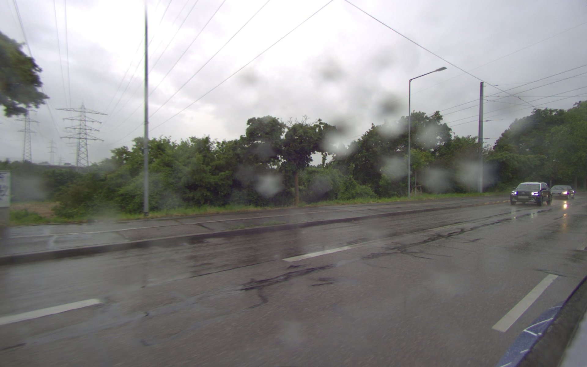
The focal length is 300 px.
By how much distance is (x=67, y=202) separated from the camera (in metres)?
15.4

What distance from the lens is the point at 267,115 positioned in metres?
13.7

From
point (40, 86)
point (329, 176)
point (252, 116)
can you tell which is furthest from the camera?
point (329, 176)

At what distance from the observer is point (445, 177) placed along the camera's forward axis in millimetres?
34509

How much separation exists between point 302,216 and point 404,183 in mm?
18368

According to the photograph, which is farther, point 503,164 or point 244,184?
point 503,164

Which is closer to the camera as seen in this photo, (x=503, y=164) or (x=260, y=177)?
(x=260, y=177)

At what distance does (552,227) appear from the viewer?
10099 mm

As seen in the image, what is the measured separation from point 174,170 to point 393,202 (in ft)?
41.7

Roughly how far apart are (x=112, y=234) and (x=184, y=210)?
12.2 feet

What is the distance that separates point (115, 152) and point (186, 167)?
6197 millimetres

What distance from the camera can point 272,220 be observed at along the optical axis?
31.8 ft

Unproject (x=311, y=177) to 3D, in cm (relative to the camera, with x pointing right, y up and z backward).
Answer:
(146, 14, -2066)

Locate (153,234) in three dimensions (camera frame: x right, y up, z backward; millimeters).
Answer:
(-3398, -1302, -7597)

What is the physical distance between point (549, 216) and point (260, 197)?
1309 centimetres

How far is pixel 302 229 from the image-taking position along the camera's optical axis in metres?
9.43

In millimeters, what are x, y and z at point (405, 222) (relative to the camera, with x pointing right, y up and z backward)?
(4181, -1479, -10922)

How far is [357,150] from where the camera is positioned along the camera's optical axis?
96.7ft

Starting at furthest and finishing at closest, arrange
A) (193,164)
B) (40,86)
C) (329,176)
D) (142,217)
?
(329,176)
(193,164)
(142,217)
(40,86)

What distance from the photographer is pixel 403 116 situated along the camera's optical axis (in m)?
34.0

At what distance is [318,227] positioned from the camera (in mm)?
9766

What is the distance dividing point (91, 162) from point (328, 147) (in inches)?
493

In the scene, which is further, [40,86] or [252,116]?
[252,116]
